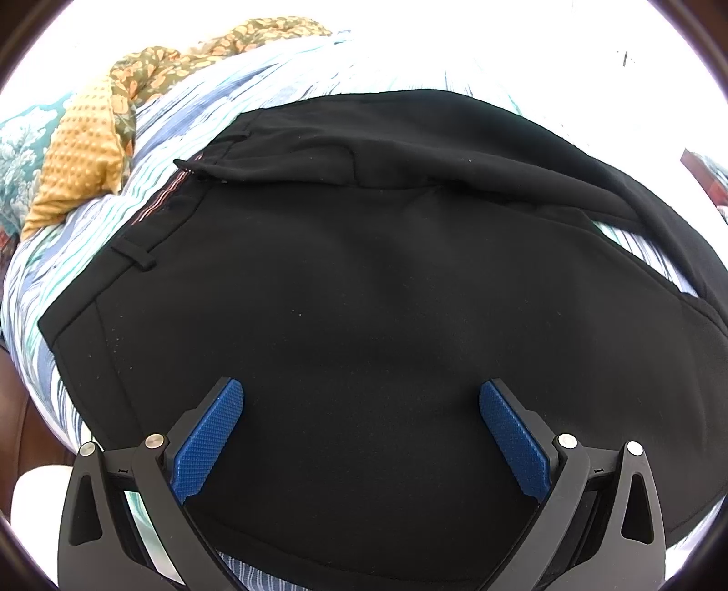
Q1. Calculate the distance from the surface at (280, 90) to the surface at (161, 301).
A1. Somewhere around 40.7 cm.

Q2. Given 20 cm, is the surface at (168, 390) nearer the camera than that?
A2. Yes.

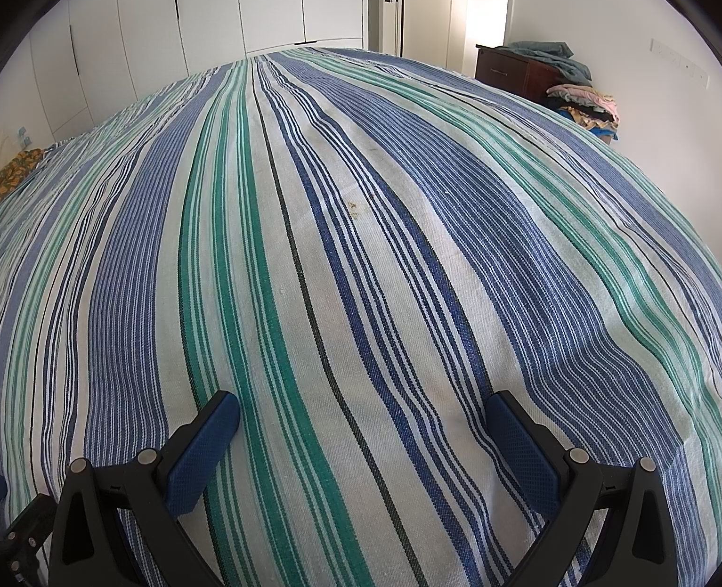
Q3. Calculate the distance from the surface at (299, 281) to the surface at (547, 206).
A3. Somewhere around 16.5 cm.

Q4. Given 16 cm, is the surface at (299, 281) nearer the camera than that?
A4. Yes.

